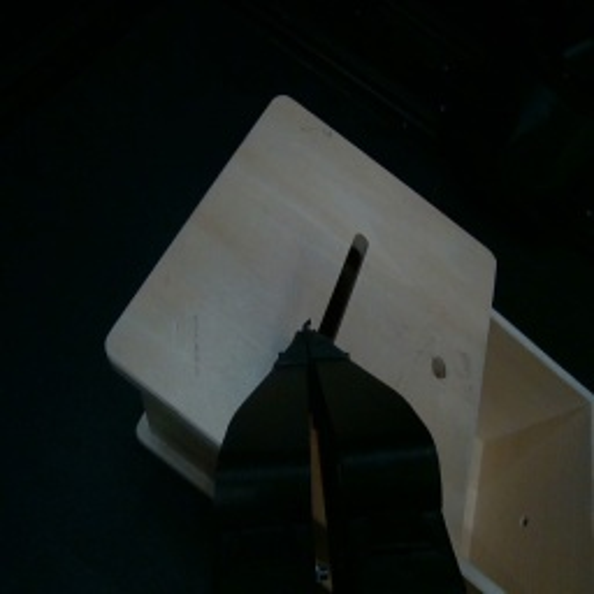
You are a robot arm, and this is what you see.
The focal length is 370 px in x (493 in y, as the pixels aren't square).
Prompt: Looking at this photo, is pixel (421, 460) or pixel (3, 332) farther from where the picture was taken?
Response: pixel (3, 332)

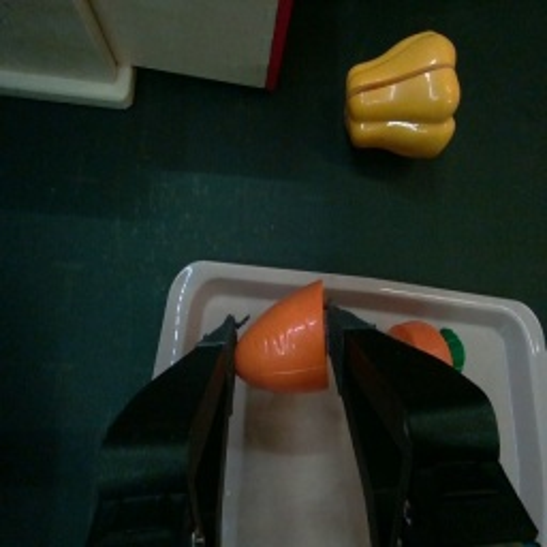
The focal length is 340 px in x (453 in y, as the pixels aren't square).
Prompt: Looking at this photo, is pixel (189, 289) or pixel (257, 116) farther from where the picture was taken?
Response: pixel (257, 116)

